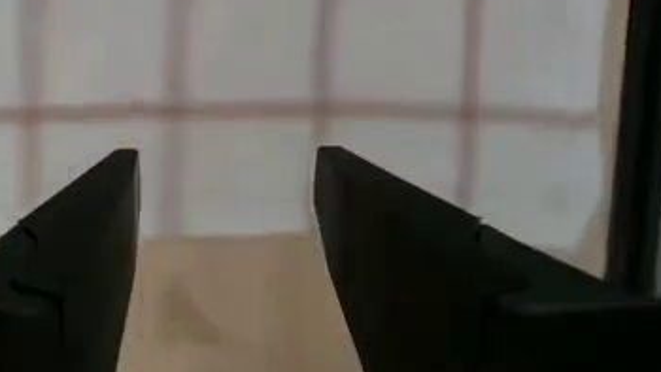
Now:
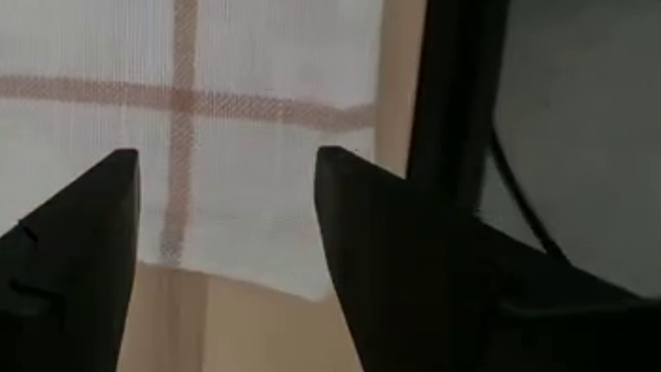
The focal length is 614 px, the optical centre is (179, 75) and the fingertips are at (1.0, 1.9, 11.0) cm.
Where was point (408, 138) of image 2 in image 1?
[616, 142]
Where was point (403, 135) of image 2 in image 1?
[612, 138]
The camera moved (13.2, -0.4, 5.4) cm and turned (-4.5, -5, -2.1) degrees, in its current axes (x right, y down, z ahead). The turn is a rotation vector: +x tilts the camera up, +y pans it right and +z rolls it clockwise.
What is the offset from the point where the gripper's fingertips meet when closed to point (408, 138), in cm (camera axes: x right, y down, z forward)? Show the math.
Same point in image 1: (616, 142)
Lens distortion: small
With the camera's turn undone = (616, 142) rotated by (4.5, 5, 2.1) degrees = (697, 114)
Shift in x = 697 - 408 = 289 px
Pixels from centre = 697 - 179 = 518 px
Depth = (focal length * move right - pixels from centre * move ahead) / shift = (614 * 13.2 - 518 * 5.4) / 289 = (8104.8 - 2797.2) / 289 = 5307.6 / 289 = 18.4 cm
Right of the camera = (x - centre x) * depth / focal length = (408 - 179) * 18.4 / 614 = 6.9 cm
Down from the camera = (y - centre y) * depth / focal length = (138 - 75) * 18.4 / 614 = 1.9 cm
From the fingertips = (right, down, depth) - fingertips = (6.9, 1.9, 18.4) - (1.0, 1.9, 11.0) = (5.9, 0.0, 7.4) cm
Would the fingertips close on that exact spot? no
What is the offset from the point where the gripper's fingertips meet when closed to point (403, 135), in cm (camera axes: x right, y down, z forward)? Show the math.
Same point in image 1: (612, 138)
Lens distortion: small
With the camera's turn undone = (612, 138) rotated by (4.5, 5, 2.1) degrees = (693, 110)
Shift in x = 693 - 403 = 290 px
Pixels from centre = 693 - 179 = 514 px
Depth = (focal length * move right - pixels from centre * move ahead) / shift = (614 * 13.2 - 514 * 5.4) / 290 = (8104.8 - 2775.6) / 290 = 5329.2 / 290 = 18.4 cm
Right of the camera = (x - centre x) * depth / focal length = (403 - 179) * 18.4 / 614 = 6.7 cm
Down from the camera = (y - centre y) * depth / focal length = (135 - 75) * 18.4 / 614 = 1.8 cm
From the fingertips = (right, down, depth) - fingertips = (6.7, 1.8, 18.4) - (1.0, 1.9, 11.0) = (5.7, -0.1, 7.4) cm
Would the fingertips close on that exact spot? no
